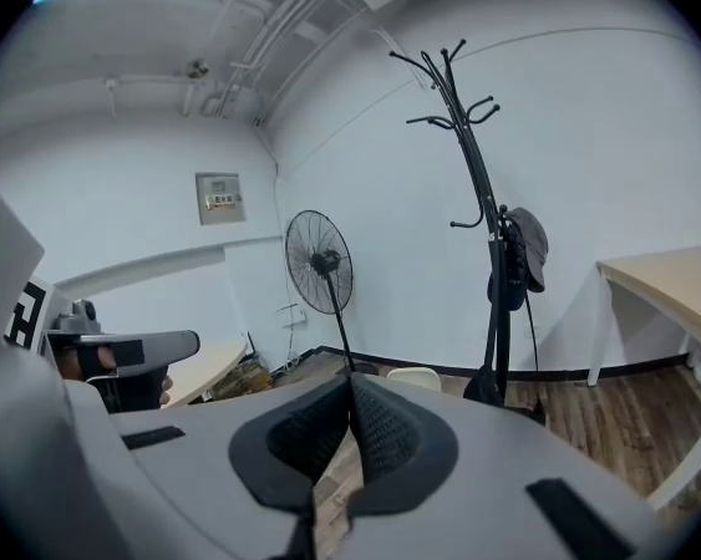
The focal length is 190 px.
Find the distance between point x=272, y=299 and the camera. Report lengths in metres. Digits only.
2.06
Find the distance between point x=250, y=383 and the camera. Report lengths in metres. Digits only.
1.54
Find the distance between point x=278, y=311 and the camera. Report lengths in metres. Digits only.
2.10
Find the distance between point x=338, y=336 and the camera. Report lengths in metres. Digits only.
2.14
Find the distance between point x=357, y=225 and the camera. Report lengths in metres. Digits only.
1.61
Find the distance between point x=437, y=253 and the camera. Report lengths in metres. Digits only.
1.25
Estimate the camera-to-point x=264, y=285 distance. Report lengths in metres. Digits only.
2.03
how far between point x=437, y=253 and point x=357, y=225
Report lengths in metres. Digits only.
0.71
